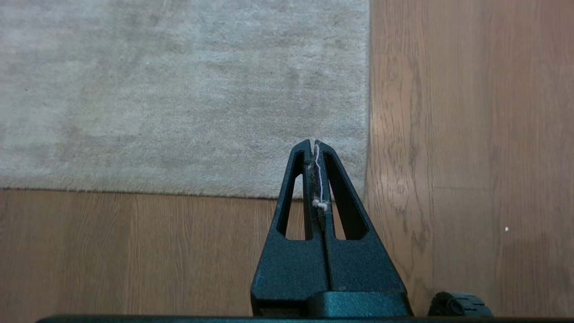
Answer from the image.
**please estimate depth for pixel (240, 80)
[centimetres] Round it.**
64 centimetres

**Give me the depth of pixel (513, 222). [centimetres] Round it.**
62 centimetres

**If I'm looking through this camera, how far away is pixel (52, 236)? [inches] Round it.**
24 inches

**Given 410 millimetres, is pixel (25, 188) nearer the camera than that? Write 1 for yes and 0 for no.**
0

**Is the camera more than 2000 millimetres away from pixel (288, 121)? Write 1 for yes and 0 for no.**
0

